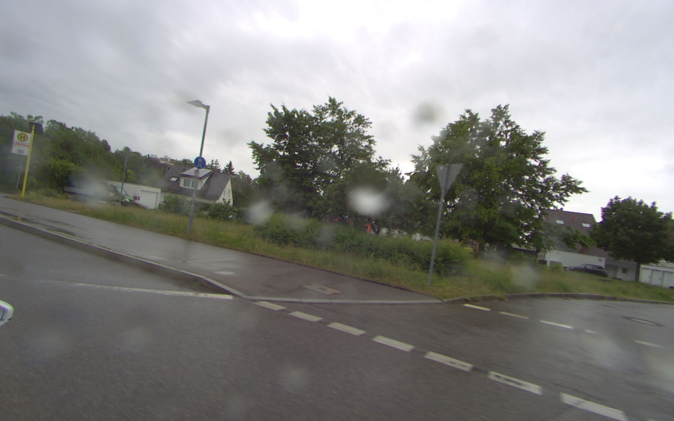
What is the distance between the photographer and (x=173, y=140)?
11636mm

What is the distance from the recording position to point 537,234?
1942 cm

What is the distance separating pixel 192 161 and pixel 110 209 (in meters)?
5.75

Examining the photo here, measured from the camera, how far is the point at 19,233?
848cm

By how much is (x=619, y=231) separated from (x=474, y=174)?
20.1 meters

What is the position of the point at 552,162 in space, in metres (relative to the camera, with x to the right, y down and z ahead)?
(11.64, -3.03, 18.86)

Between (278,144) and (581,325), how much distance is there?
1780cm

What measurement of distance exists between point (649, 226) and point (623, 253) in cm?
315

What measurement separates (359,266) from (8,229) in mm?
9164

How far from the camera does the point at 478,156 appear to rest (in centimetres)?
1865

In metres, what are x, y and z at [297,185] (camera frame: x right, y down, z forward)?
(-2.26, -1.82, 19.06)

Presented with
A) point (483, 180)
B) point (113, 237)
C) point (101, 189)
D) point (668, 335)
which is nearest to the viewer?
point (668, 335)

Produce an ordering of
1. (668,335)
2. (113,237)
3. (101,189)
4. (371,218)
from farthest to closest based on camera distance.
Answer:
(101,189) > (371,218) > (113,237) > (668,335)

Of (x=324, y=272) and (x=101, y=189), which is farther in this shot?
(x=101, y=189)

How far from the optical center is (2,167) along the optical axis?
33830mm

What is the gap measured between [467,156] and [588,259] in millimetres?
33097

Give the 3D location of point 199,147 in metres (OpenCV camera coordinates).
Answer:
(-4.76, -2.37, 11.86)

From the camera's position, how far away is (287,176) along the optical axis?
19.1 m

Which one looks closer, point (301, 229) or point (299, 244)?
point (299, 244)

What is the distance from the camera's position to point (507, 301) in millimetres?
8291

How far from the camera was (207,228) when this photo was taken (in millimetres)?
12137

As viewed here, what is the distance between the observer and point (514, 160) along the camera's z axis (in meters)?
18.1
